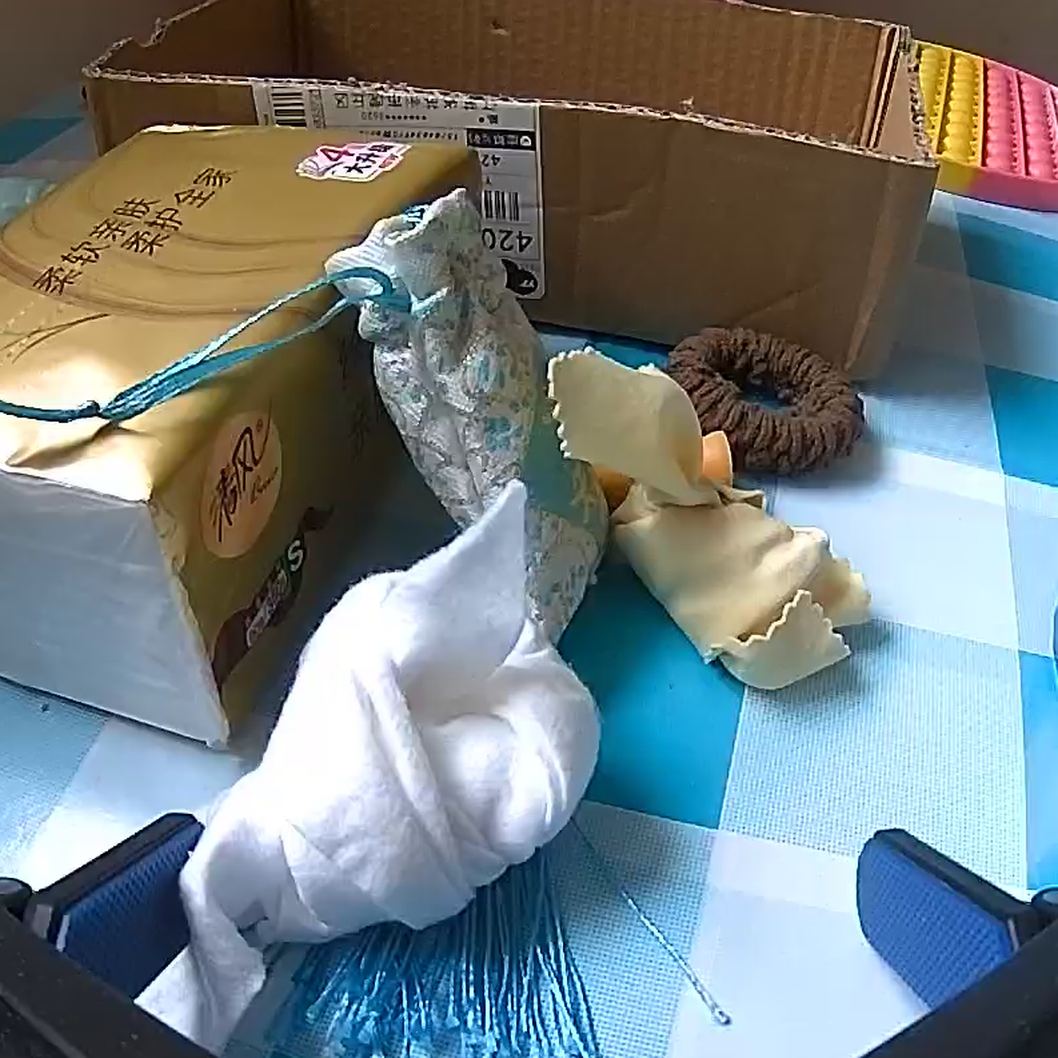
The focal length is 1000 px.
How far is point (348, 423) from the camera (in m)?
0.18
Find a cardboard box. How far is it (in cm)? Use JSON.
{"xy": [723, 166], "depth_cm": 20.9}
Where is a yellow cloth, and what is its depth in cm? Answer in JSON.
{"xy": [754, 587], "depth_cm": 17.4}
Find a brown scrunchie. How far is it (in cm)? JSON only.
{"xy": [821, 424], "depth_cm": 21.5}
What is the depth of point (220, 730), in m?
0.16
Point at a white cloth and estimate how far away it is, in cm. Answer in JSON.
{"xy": [435, 738], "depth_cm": 12.5}
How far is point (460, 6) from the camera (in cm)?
31.3
